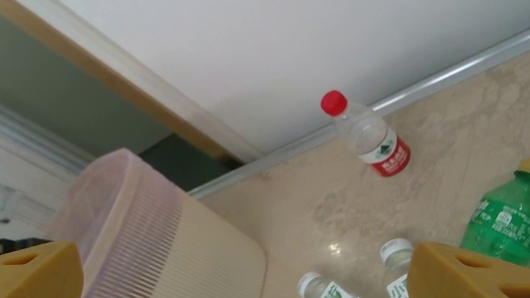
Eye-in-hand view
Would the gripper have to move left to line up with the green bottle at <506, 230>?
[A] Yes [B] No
B
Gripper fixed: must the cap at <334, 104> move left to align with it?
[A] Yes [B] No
A
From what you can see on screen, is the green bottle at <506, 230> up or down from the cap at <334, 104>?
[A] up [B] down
B
